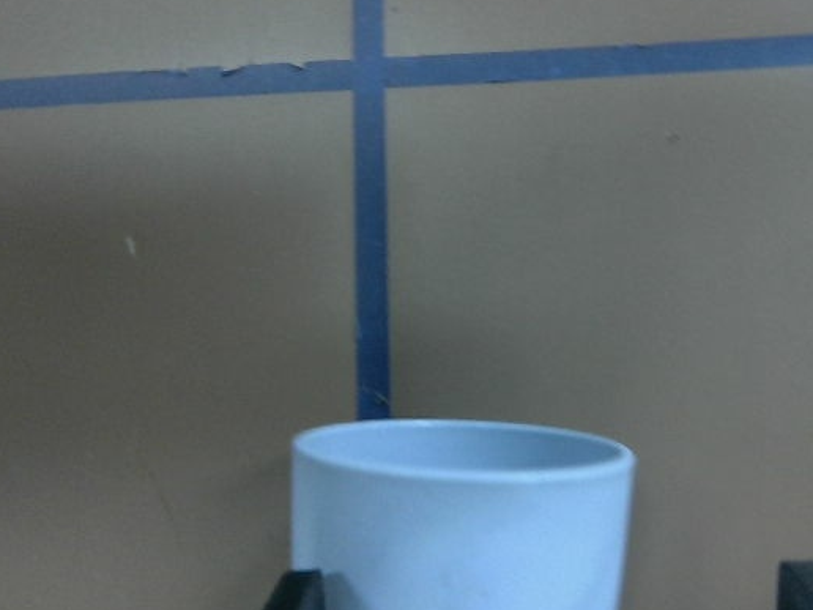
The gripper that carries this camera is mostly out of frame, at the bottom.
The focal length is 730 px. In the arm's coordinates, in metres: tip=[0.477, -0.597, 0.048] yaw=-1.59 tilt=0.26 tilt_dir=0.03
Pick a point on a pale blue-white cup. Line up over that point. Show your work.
Pale blue-white cup: pixel (465, 541)
Going straight down, the gripper lands at: (546, 582)
Offset right in the image ~ -0.015 m
Offset up in the image ~ 0.013 m
Image right, in the arm's axes = (cos(yaw), sin(yaw)) = (cos(-1.59), sin(-1.59)) = (-0.019, -1.000)
Image up, in the arm's axes = (-sin(yaw), cos(yaw)) = (1.000, -0.019)
Move = offset right * image right + offset up * image up = -0.015 * (-0.019, -1.000) + 0.013 * (1.000, -0.019) = (0.013, 0.015) m
Goal = tip + move = (0.477, -0.597) + (0.013, 0.015) = (0.490, -0.582) m
Distance to move = sqrt(0.013**2 + 0.015**2) = 0.01985 m
Lined up to begin with (within 0.02 m)? 0.01985 < 0.02, so yes
